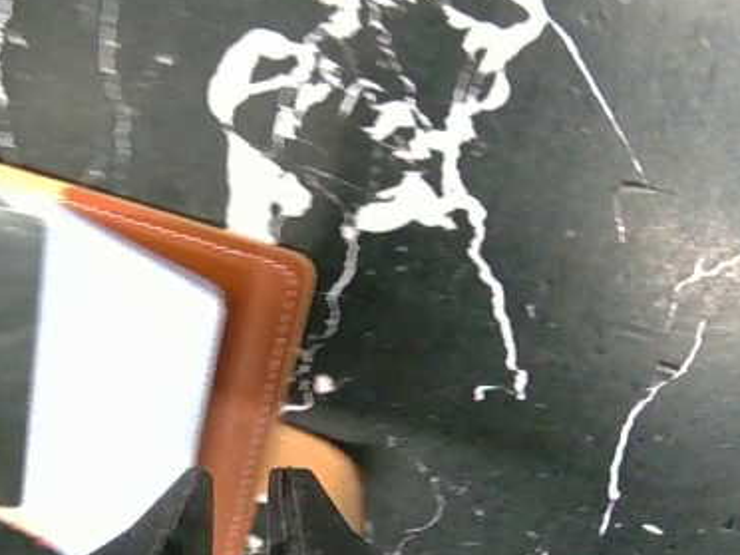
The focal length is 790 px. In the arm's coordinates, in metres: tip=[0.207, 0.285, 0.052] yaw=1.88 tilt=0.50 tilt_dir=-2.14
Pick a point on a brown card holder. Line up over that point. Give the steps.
Brown card holder: pixel (265, 281)
Where the gripper would land: (297, 392)
Gap right in the picture ~ -0.007 m
Gap up in the picture ~ 0.027 m
Picture right, in the arm's axes = (cos(yaw), sin(yaw)) = (cos(1.88), sin(1.88)) = (-0.304, 0.953)
Picture up, in the arm's axes = (-sin(yaw), cos(yaw)) = (-0.953, -0.304)
Move = gap right * picture right + gap up * picture up = -0.007 * (-0.304, 0.953) + 0.027 * (-0.953, -0.304) = (-0.024, -0.015) m
Goal = tip + move = (0.207, 0.285) + (-0.024, -0.015) = (0.183, 0.270) m
Length of the move = sqrt((-0.024)**2 + (-0.015)**2) = 0.028 m
Lined up before the move (within 0.02 m)? 0.028 >= 0.02, so no
